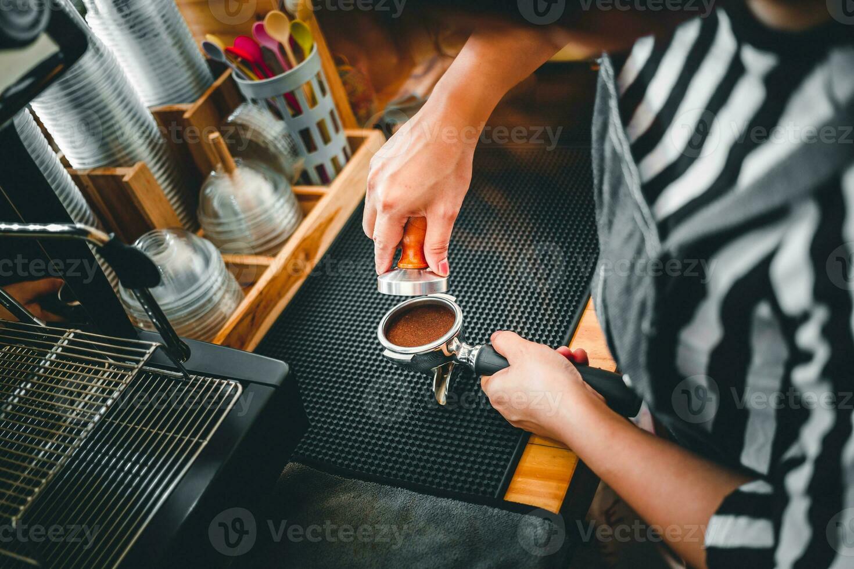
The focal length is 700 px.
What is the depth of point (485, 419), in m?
0.569
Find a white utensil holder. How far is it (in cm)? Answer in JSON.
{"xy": [305, 118], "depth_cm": 76.3}
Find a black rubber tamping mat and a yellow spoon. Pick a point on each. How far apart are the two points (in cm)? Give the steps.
Black rubber tamping mat: pixel (492, 292), depth ≈ 66.2 cm
Yellow spoon: pixel (280, 32), depth ≈ 72.7 cm
Difference in the image plane ≈ 34.4 cm
Depth difference = 72.7 - 66.2 = 6.5 cm
Distance = sqrt(difference in the image plane^2 + depth difference^2) = sqrt(34.4^2 + 6.5^2) = 35.0 cm
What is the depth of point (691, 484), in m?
0.473
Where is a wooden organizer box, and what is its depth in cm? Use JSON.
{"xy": [255, 273], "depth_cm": 72.1}
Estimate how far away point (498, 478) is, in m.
0.529
